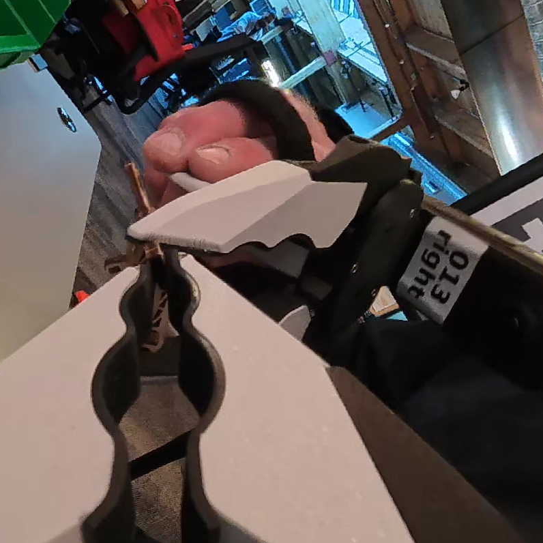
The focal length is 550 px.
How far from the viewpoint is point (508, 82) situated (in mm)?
4796

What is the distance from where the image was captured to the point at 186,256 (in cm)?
12.9

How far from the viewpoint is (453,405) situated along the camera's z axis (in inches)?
16.15

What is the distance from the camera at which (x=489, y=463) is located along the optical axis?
0.353 m

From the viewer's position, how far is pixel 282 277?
237 millimetres

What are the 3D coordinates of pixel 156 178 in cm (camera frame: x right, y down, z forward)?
(-4.6, -3.6, 21.4)

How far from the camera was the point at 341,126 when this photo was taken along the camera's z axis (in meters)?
0.350

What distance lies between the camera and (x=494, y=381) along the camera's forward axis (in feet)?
1.387

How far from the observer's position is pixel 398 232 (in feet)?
0.844

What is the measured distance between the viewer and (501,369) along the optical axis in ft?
0.785
